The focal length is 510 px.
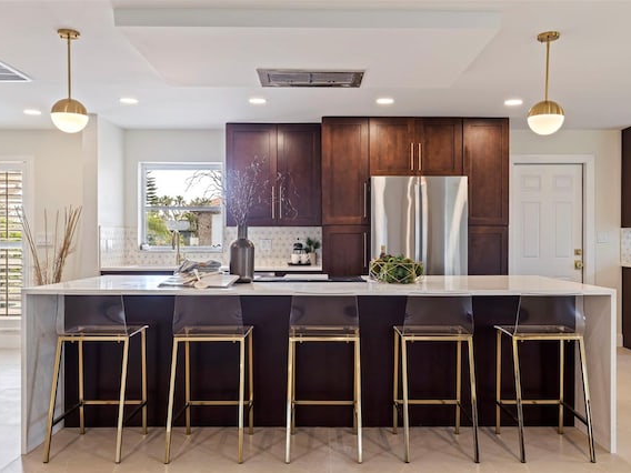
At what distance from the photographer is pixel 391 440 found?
297cm

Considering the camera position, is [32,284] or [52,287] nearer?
[52,287]

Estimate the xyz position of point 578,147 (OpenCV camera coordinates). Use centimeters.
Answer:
(295, -100, 563)

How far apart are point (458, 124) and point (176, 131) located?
3075mm

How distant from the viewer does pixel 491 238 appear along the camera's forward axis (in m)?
5.04

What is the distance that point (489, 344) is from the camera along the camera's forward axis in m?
3.19

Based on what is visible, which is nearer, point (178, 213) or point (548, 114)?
point (548, 114)

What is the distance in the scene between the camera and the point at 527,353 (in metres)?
3.21

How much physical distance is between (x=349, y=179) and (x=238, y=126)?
4.31ft

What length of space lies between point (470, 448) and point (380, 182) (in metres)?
2.68

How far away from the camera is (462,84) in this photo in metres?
3.91

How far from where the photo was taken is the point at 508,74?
3645 millimetres

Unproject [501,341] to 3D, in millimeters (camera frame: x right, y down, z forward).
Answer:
(1177, 663, 3176)

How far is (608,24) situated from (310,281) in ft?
7.72

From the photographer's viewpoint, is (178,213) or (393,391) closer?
(393,391)

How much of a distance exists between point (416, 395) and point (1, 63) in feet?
11.4

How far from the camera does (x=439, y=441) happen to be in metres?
2.95

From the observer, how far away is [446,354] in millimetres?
3185

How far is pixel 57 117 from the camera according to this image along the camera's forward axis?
290 centimetres

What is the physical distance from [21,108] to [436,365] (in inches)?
169

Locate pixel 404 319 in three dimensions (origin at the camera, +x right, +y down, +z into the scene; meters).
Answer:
(0.52, 0.48, 2.91)
